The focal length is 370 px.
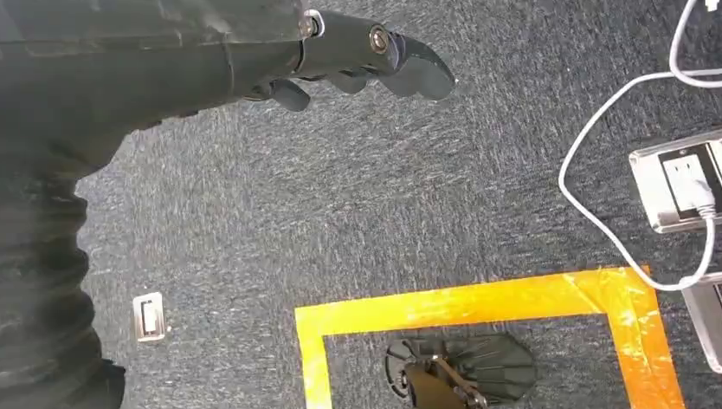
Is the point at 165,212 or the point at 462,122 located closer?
the point at 462,122

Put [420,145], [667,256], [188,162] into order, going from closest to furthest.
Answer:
[667,256] < [420,145] < [188,162]

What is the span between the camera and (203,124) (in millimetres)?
891

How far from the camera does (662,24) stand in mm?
454

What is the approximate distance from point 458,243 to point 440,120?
0.645 ft

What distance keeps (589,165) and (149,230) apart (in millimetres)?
999

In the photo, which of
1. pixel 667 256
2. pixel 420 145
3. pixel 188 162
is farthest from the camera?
pixel 188 162

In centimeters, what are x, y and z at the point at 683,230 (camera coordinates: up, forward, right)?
(-3.1, 42.8, 38.1)

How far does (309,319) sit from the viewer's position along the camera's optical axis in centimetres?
70.1

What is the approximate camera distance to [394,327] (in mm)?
610

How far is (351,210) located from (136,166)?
2.333 ft

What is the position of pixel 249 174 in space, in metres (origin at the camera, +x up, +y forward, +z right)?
(0.065, 0.804, -0.240)

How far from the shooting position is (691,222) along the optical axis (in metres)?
0.42

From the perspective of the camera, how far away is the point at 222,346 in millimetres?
816

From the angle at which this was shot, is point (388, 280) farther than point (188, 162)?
No

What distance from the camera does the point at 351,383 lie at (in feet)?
2.12

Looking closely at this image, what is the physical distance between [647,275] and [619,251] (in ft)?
0.13

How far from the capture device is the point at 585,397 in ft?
1.53

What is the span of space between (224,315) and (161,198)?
0.37 meters

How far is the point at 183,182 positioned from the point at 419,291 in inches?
25.56

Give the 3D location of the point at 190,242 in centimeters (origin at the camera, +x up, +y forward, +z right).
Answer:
(-9.0, 89.0, -41.0)

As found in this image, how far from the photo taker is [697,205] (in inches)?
16.56

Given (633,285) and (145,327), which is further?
(145,327)
